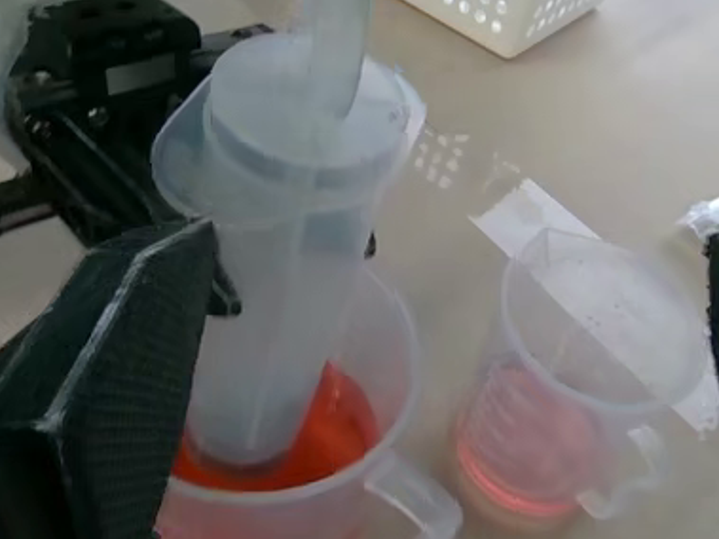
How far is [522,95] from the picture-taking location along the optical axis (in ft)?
1.49

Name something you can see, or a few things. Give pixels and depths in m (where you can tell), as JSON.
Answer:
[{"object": "syringe", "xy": [287, 260], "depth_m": 0.164}, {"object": "smaller cup", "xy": [573, 386]}, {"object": "larger cup", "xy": [294, 500]}]

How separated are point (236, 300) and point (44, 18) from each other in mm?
94

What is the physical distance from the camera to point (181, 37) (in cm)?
20.3

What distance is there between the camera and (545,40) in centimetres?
49.8

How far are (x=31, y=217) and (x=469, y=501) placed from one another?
0.18 metres

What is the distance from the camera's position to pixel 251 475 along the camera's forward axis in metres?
0.23

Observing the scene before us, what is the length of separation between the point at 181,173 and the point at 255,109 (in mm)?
22

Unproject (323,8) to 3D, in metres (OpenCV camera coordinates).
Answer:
(-0.007, -0.049, 0.138)

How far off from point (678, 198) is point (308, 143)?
323 millimetres

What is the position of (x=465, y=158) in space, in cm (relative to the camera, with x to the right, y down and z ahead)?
(5.9, -6.2, 41.0)

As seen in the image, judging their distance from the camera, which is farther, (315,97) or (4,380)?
(315,97)

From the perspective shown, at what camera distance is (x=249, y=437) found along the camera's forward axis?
21.5cm

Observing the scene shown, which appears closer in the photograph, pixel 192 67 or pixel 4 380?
pixel 4 380

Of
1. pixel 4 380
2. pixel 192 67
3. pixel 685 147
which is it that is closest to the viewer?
pixel 4 380

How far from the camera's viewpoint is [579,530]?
0.919 feet

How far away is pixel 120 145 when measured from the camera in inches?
7.56

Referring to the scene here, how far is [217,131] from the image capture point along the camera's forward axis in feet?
0.49
